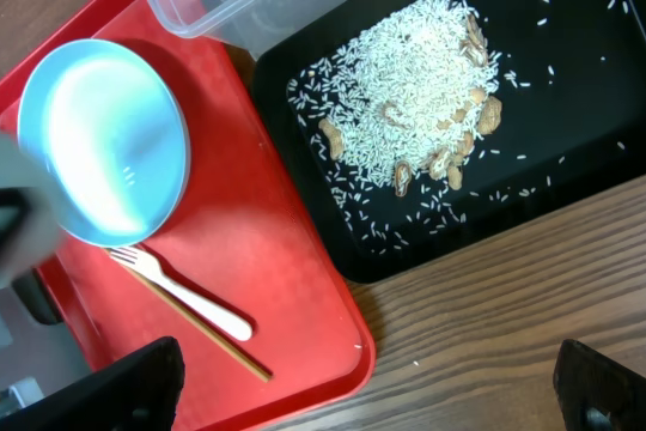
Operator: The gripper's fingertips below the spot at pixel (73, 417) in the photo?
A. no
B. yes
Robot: A
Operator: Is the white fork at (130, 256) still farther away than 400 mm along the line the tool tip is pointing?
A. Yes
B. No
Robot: B
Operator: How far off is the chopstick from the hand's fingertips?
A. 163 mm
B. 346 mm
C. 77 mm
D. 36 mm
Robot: B
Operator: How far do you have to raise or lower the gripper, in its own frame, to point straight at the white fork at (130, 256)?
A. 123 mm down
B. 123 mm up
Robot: A
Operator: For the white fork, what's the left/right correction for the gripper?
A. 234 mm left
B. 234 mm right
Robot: A
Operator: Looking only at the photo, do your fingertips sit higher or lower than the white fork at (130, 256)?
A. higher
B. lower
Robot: B
